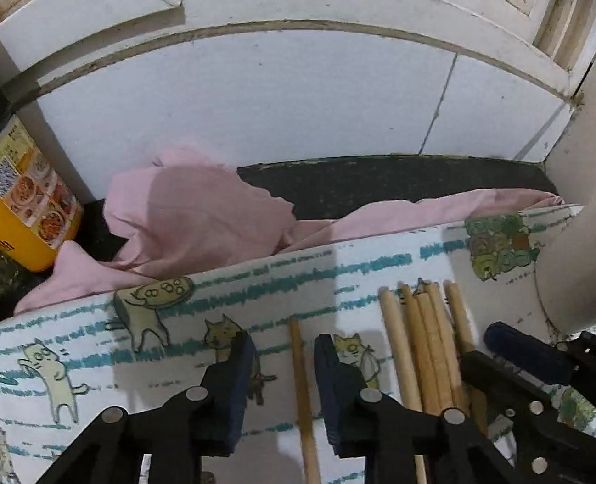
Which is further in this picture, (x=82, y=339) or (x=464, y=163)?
(x=464, y=163)

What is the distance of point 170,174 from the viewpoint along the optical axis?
5.13 inches

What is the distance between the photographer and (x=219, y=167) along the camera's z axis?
14.7 centimetres

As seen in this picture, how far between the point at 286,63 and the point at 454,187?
146mm

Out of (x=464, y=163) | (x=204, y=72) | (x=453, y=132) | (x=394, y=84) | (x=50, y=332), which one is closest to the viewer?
(x=50, y=332)

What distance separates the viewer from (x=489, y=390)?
0.313 ft

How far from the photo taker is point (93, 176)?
0.142 metres

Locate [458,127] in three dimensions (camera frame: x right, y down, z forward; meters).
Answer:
(0.124, -0.090, 0.179)

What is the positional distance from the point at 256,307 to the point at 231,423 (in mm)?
61

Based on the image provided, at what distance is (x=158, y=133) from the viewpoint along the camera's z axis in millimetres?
136

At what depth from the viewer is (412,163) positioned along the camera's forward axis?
0.194 meters

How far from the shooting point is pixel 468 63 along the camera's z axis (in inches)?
5.16

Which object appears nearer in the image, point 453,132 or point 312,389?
point 312,389

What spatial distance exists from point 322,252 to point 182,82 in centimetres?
11.0

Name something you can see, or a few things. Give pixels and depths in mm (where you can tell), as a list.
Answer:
- crumpled pink rag (189,219): 128 mm
- single pale wooden chopstick (305,403): 108 mm
- yellow-labelled bottle (24,191)

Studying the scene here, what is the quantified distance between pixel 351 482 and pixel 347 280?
9.7 centimetres

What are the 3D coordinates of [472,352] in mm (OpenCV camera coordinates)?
(88, 52, 112)

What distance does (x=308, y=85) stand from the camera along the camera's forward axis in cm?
13.7
